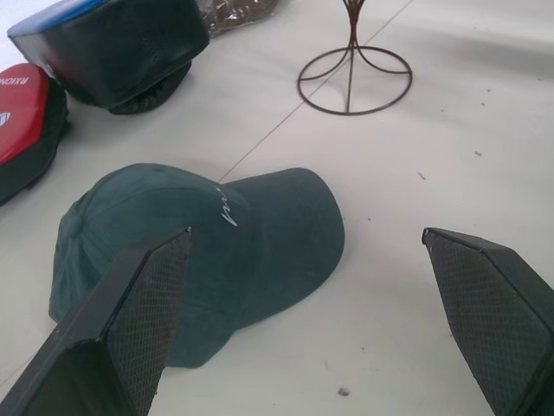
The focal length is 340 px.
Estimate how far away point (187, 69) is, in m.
0.518
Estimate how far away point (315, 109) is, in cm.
44.5
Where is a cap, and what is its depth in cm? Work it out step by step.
Pixel: (270, 230)
Edge pixels: (193, 367), (200, 177)
Size in the image = sqrt((200 - 193)^2 + (367 - 177)^2) = 190 px
True size: about 15.3 cm
Distance from the camera = focal length * true size / size in the image = 340 * 15.3 / 190 = 27.4 cm
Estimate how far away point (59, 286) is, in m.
0.260
